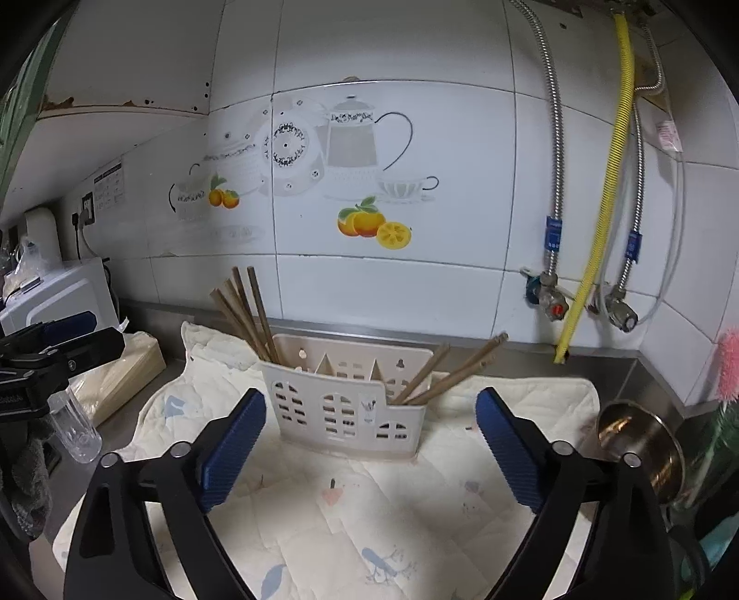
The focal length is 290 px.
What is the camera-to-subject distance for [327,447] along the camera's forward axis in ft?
1.120

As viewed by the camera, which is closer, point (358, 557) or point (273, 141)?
point (358, 557)

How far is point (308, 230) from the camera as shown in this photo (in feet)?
1.261

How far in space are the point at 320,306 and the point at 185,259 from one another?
283 millimetres

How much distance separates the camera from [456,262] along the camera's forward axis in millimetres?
365

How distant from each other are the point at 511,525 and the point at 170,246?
0.699m

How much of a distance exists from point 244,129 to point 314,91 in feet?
0.397

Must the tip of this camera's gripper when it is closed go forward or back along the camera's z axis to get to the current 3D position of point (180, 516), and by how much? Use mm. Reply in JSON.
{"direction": "back", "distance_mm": 86}

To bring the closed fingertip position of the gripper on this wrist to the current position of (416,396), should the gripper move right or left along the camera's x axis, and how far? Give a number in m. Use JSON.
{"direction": "right", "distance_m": 0.049}

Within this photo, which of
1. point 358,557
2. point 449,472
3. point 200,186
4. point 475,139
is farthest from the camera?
point 200,186

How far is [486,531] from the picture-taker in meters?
0.230

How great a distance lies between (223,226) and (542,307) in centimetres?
48.2

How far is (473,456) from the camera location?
33.6 cm

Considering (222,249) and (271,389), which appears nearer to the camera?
(271,389)

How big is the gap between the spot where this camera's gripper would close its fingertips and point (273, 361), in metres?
0.202

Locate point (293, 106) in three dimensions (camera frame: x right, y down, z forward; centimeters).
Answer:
(-10.4, -28.7, 30.6)

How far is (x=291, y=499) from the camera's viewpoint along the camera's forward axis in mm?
279

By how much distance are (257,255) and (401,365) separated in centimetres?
27.4

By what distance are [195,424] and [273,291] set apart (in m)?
0.253

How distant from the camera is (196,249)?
1.421ft

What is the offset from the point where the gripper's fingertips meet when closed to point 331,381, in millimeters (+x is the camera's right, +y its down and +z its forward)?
(-38, 31, 152)

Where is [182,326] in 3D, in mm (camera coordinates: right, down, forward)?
(-347, 24, 449)

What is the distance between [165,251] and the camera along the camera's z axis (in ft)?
1.474

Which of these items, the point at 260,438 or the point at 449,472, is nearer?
the point at 449,472

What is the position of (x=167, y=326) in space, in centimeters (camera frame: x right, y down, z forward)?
(-42.3, 2.6, 49.1)

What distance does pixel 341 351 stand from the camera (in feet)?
1.128

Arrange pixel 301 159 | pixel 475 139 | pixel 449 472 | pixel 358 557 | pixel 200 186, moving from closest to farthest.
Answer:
pixel 358 557 < pixel 475 139 < pixel 449 472 < pixel 301 159 < pixel 200 186
